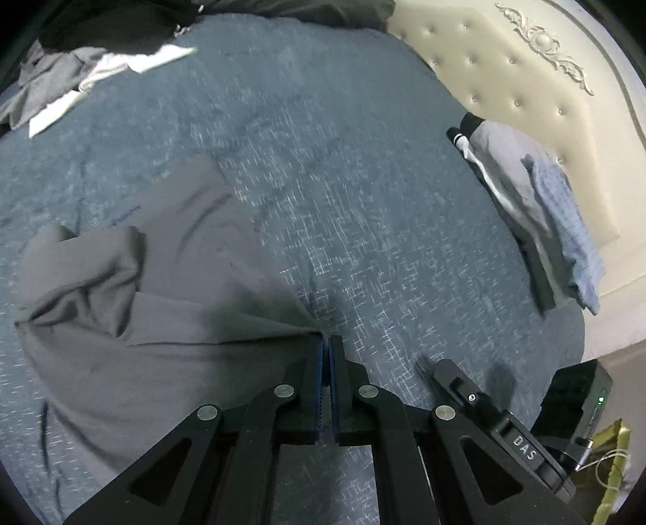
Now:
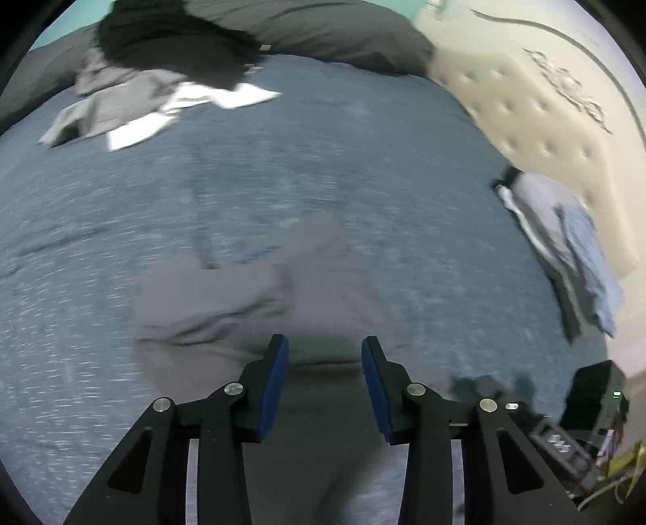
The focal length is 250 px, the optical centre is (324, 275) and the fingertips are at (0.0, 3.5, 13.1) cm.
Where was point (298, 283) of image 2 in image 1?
[154, 246]
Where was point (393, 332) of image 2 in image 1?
[280, 301]
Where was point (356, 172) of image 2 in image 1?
[262, 115]
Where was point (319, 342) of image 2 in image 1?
[174, 316]
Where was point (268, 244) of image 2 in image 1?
[132, 205]
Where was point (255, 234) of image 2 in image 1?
[126, 197]
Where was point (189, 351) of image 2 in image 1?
[52, 332]
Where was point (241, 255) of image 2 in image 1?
[107, 222]
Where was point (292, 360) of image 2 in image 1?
[143, 337]
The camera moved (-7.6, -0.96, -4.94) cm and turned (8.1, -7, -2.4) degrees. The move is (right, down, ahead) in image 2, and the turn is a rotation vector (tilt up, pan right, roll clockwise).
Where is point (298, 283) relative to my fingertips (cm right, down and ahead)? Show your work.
Match in image 1: (154, 246)
Lens distortion: too large to triangulate
Estimated depth ≈ 21.6 cm
Right of the camera = (x − centre x) × depth / focal length = (298 − 324) × 21.6 / 250 = -2.2 cm
Down from the camera = (y − centre y) × depth / focal length = (283 − 275) × 21.6 / 250 = 0.7 cm
Offset = (right, down, depth) − fingertips = (-2.2, 0.7, 21.6) − (0.0, 3.5, 13.1) = (-2.2, -2.8, 8.5) cm
Would closing now pinch that exact spot? no
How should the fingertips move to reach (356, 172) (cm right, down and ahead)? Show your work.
Match in image 1: (262, 115)
Lens distortion: too large to triangulate
Estimated depth ≈ 31.4 cm
Right of the camera ≈ 4.3 cm
Down from the camera ≈ -13.8 cm
Offset = (right, down, depth) − fingertips = (4.3, -13.8, 31.4) − (0.0, 3.5, 13.1) = (4.3, -17.3, 18.3) cm
Would closing now pinch that exact spot? no
